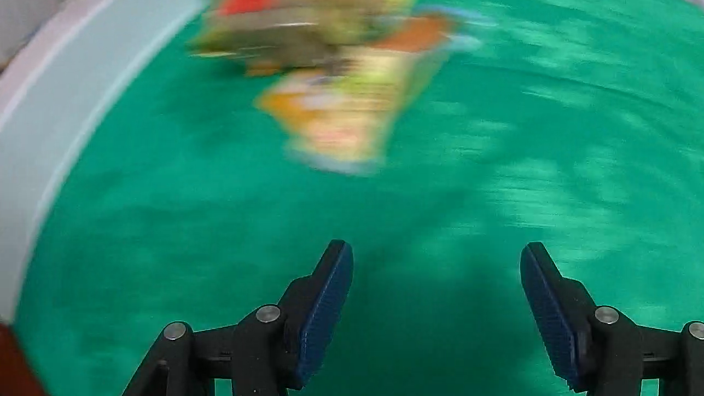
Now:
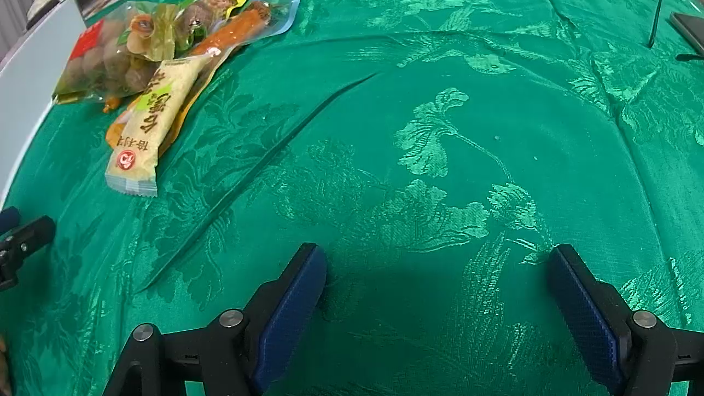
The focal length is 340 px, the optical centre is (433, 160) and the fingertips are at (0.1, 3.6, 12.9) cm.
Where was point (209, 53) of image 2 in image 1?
[397, 50]
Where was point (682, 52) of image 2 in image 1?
out of view
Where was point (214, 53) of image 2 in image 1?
[404, 52]
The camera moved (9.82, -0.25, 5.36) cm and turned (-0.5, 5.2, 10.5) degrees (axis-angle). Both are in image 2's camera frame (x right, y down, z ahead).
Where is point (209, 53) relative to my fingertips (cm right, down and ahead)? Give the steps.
Match in image 1: (397, 50)
Lens distortion: too large to triangulate
Depth by eye ≈ 18.9 cm
Right of the camera ≈ -15.5 cm
Down from the camera ≈ -7.4 cm
Offset = (right, down, depth) - fingertips = (-15.5, -7.4, 18.9) - (0.1, 3.6, 12.9) = (-15.6, -11.0, 6.0) cm
Is that point where the fingertips would close? no
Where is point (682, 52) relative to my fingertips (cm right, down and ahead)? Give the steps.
Match in image 1: out of view, so can't triangulate
Depth by eye ≈ 21.6 cm
Right of the camera ≈ 20.9 cm
Down from the camera ≈ -9.0 cm
Offset = (right, down, depth) - fingertips = (20.9, -9.0, 21.6) - (0.1, 3.6, 12.9) = (20.8, -12.6, 8.7) cm
Is that point where the fingertips would close? no
